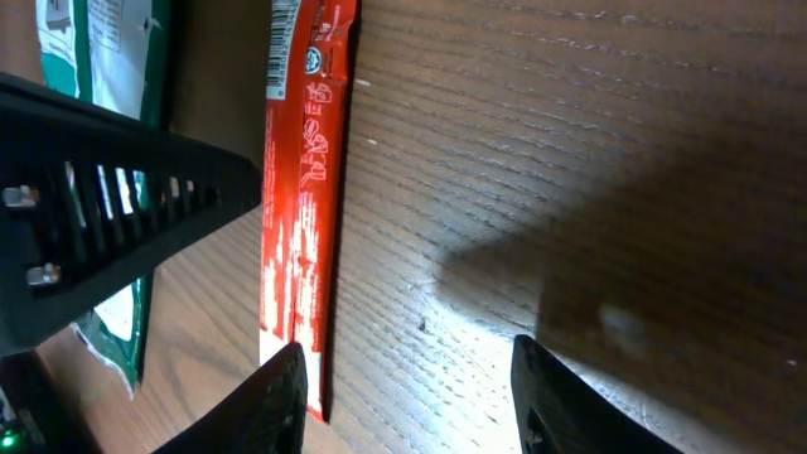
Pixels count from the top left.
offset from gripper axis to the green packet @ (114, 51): left: 4.9 inches; up: 2.6 inches
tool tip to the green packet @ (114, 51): 7.3 inches
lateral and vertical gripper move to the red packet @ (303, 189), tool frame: left: 1.2 inches; up: 1.1 inches
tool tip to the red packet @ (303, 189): 2.6 inches
